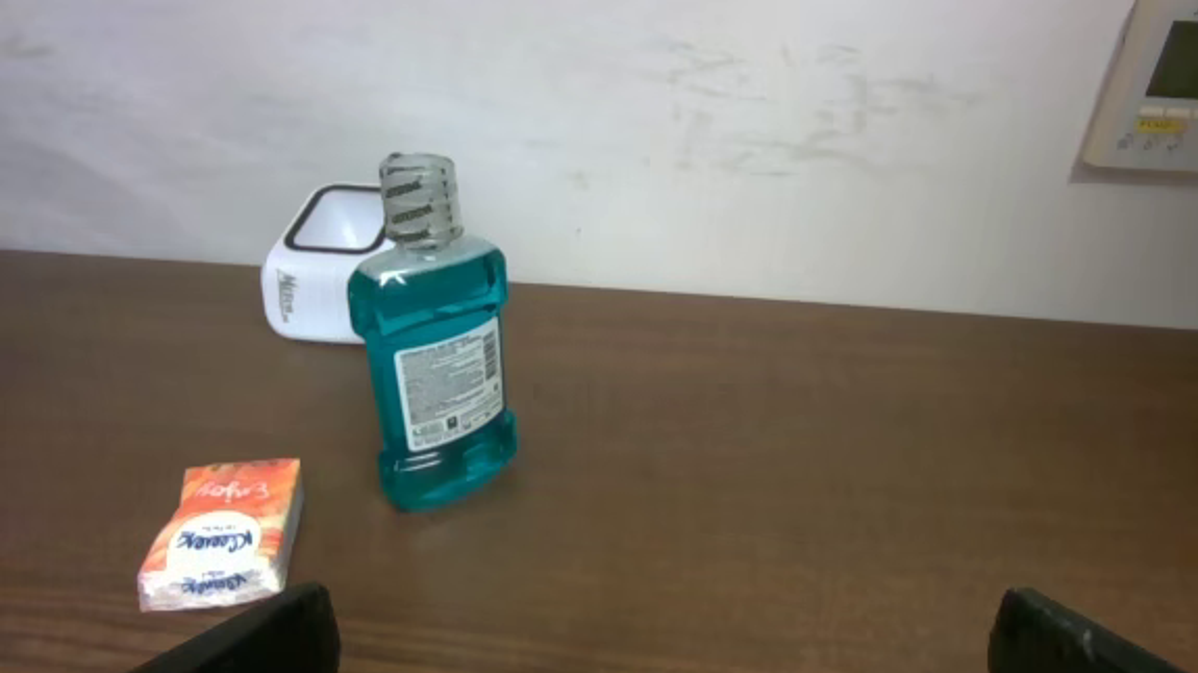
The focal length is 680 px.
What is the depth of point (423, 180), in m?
0.290
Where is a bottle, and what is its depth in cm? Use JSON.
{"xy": [428, 290], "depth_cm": 30.5}
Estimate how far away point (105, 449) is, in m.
0.385
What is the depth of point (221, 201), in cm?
61.2
